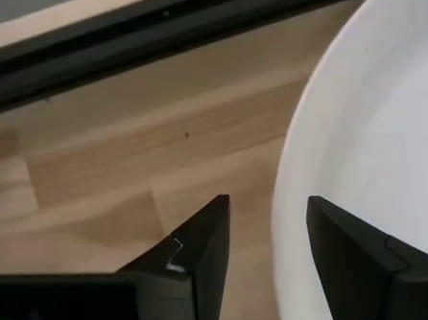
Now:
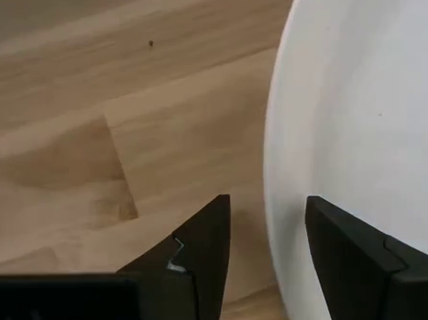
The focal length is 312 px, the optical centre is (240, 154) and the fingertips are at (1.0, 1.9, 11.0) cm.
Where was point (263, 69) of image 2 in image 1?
[272, 153]
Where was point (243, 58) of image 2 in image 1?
[256, 146]
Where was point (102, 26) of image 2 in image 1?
[151, 121]
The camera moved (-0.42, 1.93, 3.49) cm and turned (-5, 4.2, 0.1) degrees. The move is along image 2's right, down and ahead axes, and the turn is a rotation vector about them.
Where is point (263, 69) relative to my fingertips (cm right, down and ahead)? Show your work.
Match in image 1: (272, 153)
Lens distortion: small
Without the rotation = (272, 153) rotated by (5, -4.2, -0.1) degrees = (249, 126)
Parallax in y = 126 - 69 = 57 px
Pixels from centre = 126 - 154 = -28 px
Depth = (focal length * move down - pixels from centre * move ahead) / parallax = (312 * 1.93 - (-28) * 3.49) / 57 = (602.16 - (-97.72)) / 57 = 699.88 / 57 = 12.3 cm
Right of the camera = (x - centre x) * depth / focal length = (263 - 240) * 12.3 / 312 = 0.9 cm
Down from the camera = (y - centre y) * depth / focal length = (69 - 154) * 12.3 / 312 = -3.4 cm
Offset = (right, down, depth) - fingertips = (0.9, -3.4, 12.3) - (1.0, 1.9, 11.0) = (-0.1, -5.3, 1.3) cm
Between the fingers? no
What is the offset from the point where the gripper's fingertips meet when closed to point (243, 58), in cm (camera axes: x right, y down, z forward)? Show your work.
Match in image 1: (256, 146)
Lens distortion: small
Without the rotation = (256, 146) rotated by (5, -4.2, -0.1) degrees = (233, 119)
Parallax in y = 119 - 58 = 61 px
Pixels from centre = 119 - 154 = -35 px
Depth = (focal length * move down - pixels from centre * move ahead) / parallax = (312 * 1.93 - (-35) * 3.49) / 61 = (602.16 - (-122.15)) / 61 = 724.31 / 61 = 11.9 cm
Right of the camera = (x - centre x) * depth / focal length = (243 - 240) * 11.9 / 312 = 0.1 cm
Down from the camera = (y - centre y) * depth / focal length = (58 - 154) * 11.9 / 312 = -3.7 cm
Offset = (right, down, depth) - fingertips = (0.1, -3.7, 11.9) - (1.0, 1.9, 11.0) = (-0.9, -5.6, 0.9) cm
Between the fingers? no
